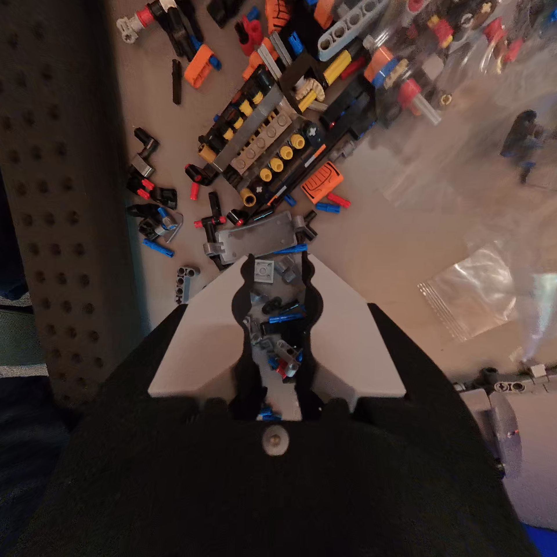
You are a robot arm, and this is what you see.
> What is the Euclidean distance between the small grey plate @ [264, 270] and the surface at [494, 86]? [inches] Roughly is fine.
It's about 7 inches.
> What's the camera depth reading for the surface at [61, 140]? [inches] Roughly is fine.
Looks like 6 inches.
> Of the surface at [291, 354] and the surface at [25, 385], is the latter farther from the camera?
yes
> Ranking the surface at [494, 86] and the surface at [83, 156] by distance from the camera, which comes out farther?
the surface at [83, 156]
